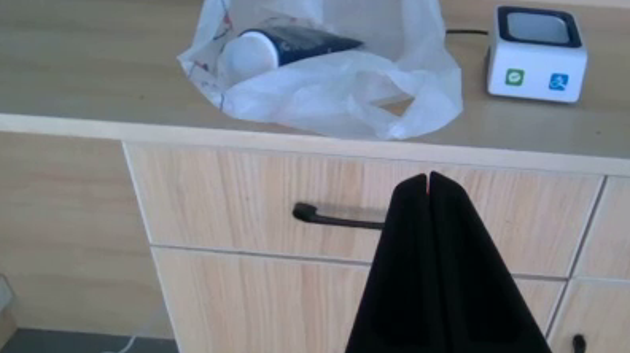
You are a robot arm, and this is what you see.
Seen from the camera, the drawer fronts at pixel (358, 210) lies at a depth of 0.52 m.
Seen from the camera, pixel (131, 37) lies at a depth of 0.70 m.
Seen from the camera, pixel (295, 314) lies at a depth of 0.61 m.
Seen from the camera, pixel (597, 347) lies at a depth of 0.56 m.
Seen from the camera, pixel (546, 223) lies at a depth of 0.49 m.
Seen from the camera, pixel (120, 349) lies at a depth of 1.45 m.
